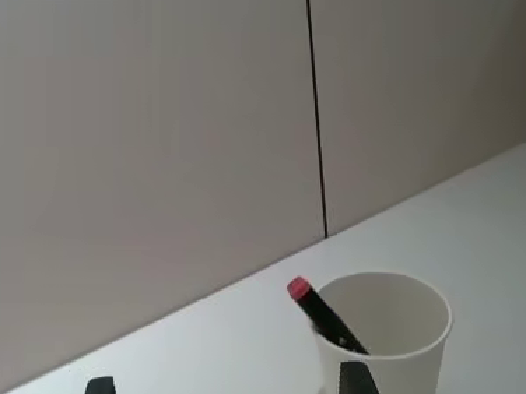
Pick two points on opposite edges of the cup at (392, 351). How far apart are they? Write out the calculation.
Real size ≈ 7.2 cm
Edges: (322, 365), (444, 341)
Size in pixels = √((444 − 322)² + (365 − 341)²) = 124 px
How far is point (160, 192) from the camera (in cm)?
50.6
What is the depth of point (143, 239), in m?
0.514
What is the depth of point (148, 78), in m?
0.464
